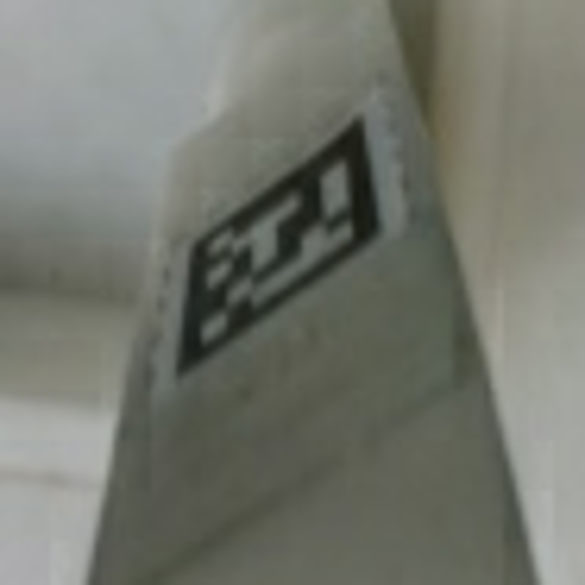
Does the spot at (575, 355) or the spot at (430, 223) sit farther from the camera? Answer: Farther: the spot at (575, 355)
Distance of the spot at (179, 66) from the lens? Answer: About 6.2 inches from the camera.
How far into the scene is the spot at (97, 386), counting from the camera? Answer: 5.8 inches, roughly.
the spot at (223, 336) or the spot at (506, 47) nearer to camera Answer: The spot at (223, 336) is in front.
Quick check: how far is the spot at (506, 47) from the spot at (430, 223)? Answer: They're about 2.2 inches apart.
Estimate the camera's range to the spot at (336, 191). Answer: Somewhere near 3.8 inches.
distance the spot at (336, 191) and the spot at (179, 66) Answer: I'd say 2.6 inches.
